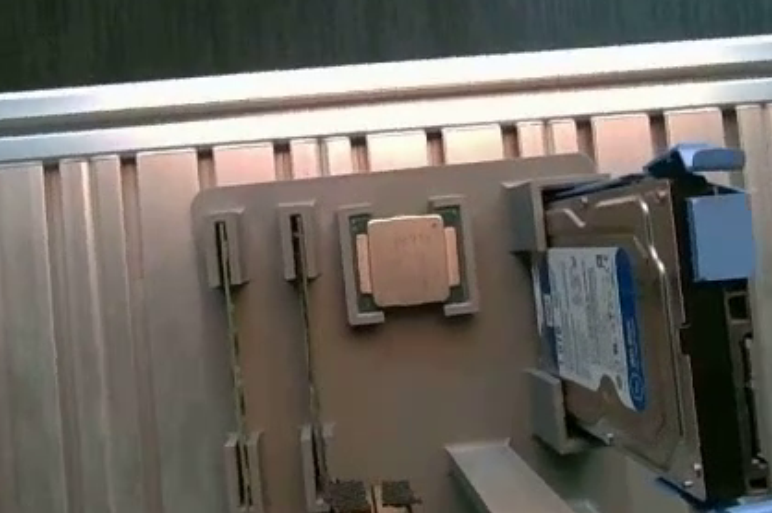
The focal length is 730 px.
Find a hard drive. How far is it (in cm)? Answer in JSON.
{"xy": [643, 270], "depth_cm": 24.5}
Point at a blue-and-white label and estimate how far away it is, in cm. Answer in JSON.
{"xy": [586, 283], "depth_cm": 29.5}
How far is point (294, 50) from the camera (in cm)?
123.7
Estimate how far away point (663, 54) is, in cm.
39.0
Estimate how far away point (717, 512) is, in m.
0.224
